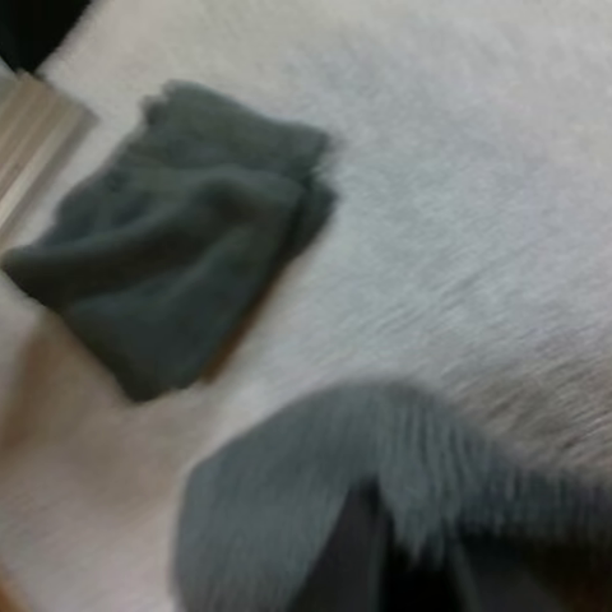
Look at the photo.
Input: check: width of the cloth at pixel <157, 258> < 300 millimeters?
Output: Yep.
